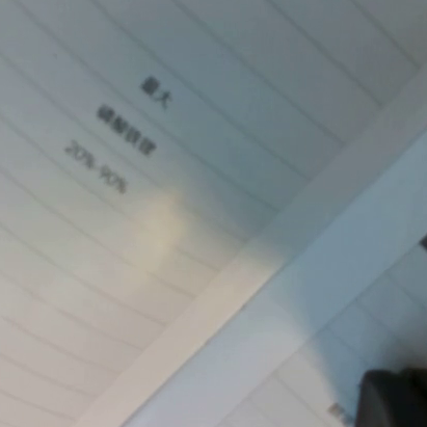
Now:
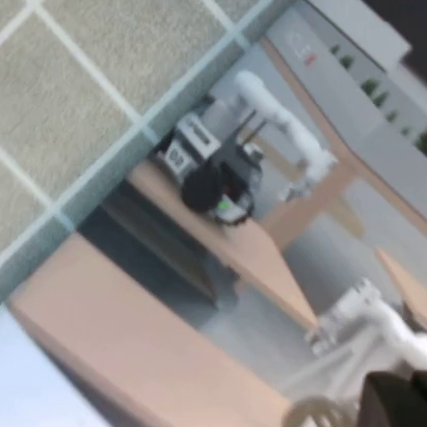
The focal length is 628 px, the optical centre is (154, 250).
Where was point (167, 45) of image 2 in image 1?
out of view
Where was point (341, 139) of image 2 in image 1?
out of view
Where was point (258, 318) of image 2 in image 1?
out of view
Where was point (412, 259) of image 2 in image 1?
out of view
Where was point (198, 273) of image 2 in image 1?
out of view
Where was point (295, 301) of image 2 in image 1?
out of view
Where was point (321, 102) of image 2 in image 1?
out of view
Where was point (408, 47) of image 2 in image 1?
out of view
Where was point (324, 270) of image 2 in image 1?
out of view
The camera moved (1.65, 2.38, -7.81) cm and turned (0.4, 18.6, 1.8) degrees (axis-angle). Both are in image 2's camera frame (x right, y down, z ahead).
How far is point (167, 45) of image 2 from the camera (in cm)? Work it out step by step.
In image 1: out of view, so can't triangulate
Depth: about 19.8 cm
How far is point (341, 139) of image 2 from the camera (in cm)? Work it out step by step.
In image 1: out of view, so can't triangulate
Depth: about 19.2 cm
